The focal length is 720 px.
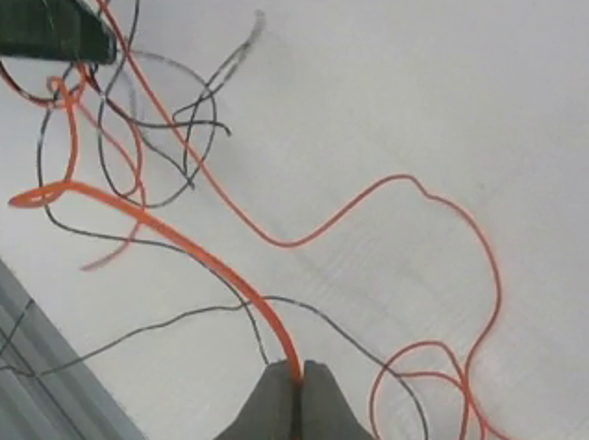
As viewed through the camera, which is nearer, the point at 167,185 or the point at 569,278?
the point at 569,278

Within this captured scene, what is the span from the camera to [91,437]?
0.402 meters

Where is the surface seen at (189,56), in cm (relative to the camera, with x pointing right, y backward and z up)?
(-6.4, -45.7, 9.9)

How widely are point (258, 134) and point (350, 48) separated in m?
0.072

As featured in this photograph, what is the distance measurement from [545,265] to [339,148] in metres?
0.128

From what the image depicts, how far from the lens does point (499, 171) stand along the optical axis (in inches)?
15.09

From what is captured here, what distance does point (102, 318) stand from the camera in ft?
1.383

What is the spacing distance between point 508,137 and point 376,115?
7.3 centimetres

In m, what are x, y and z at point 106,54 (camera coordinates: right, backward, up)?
(-0.069, -0.274, 0.060)

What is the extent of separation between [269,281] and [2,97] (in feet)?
0.753

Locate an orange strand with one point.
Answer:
(169, 233)

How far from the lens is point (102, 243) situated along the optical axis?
1.431 ft

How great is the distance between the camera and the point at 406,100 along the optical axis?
1.343 feet

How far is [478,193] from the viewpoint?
15.07 inches

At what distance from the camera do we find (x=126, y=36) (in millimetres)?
474

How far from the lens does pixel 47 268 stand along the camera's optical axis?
0.442 metres

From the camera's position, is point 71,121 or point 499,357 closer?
point 499,357

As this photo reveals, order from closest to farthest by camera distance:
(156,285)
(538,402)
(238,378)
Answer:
(538,402), (238,378), (156,285)
